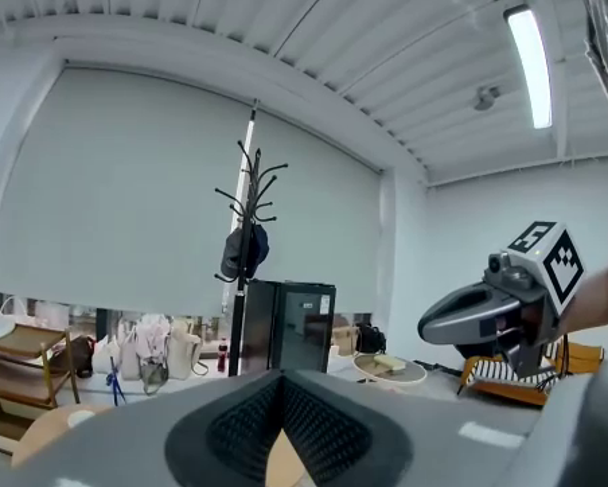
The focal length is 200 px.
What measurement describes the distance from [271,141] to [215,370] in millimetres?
1908

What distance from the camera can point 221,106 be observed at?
4.942 feet

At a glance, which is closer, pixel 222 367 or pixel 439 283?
pixel 222 367

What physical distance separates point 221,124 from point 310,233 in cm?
120.5

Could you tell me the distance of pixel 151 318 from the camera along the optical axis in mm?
1107

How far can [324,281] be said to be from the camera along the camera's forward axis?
1907 mm

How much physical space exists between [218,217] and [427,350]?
10.589 feet

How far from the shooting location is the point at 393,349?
7.172 ft

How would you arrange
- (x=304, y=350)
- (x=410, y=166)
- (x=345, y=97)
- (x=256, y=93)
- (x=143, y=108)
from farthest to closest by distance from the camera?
1. (x=410, y=166)
2. (x=345, y=97)
3. (x=256, y=93)
4. (x=143, y=108)
5. (x=304, y=350)

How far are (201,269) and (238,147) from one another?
1.029 metres

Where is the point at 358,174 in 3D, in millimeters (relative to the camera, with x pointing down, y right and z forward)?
(-834, 654, 2399)

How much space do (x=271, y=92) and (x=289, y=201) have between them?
40.14 inches

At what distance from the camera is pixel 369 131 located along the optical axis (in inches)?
85.11

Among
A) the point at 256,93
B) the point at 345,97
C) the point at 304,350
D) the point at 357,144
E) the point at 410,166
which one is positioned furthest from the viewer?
the point at 410,166

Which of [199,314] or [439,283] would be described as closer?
[199,314]

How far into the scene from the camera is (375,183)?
2600 mm

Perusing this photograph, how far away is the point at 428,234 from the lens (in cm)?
297.2

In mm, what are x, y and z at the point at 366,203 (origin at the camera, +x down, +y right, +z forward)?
(-482, 748, 2416)

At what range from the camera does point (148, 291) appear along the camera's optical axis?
1.071m

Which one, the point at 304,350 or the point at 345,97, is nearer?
the point at 304,350

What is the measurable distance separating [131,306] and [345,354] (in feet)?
6.163

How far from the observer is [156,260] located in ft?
3.707

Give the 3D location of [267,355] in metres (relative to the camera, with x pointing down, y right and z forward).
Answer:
(0.567, -0.181, 0.913)
